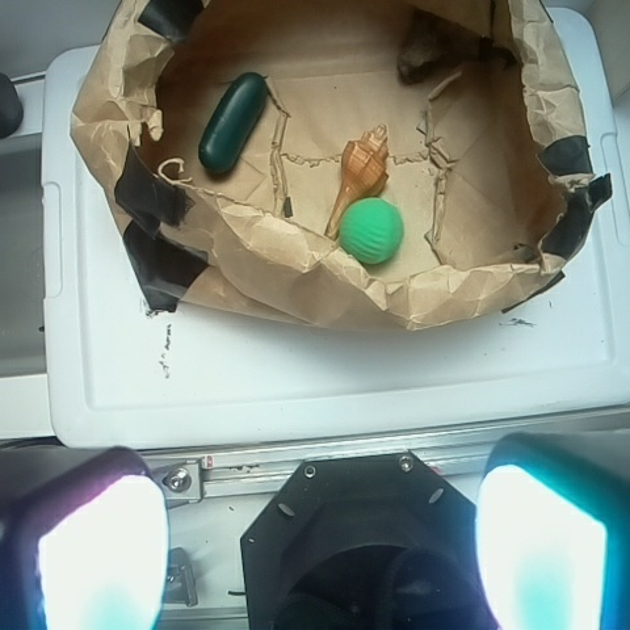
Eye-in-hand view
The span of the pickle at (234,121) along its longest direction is 7.3 centimeters.
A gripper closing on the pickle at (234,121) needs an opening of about 2.7 centimeters.
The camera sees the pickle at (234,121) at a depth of 27.3 centimeters.
